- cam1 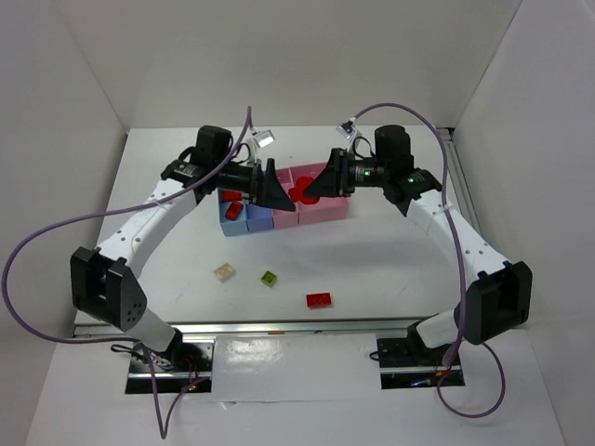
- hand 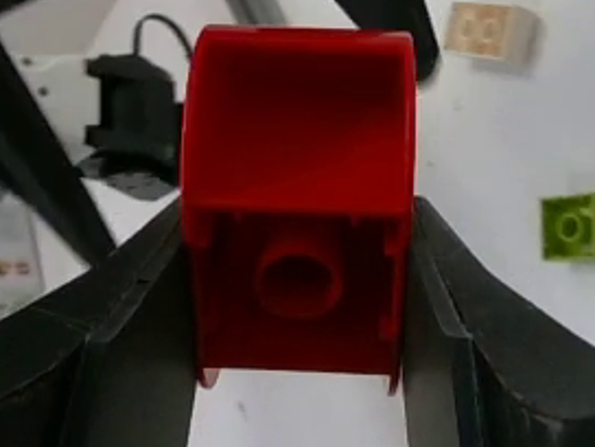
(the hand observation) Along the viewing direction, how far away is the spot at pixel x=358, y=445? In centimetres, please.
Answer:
Approx. 54.7 cm.
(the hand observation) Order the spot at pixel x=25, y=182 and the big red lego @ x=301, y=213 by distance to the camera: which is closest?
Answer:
The big red lego @ x=301, y=213.
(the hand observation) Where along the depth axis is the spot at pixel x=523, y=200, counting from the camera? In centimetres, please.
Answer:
Approx. 46.3 cm.
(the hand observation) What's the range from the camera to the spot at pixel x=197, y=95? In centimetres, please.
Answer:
Approx. 12.5 cm.
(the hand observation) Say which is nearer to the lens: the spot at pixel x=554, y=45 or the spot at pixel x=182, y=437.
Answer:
The spot at pixel x=182, y=437.
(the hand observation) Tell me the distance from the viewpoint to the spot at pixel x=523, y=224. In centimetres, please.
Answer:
Approx. 46.2 cm.
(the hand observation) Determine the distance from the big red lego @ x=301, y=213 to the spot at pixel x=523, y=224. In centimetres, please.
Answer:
Approx. 36.2 cm.
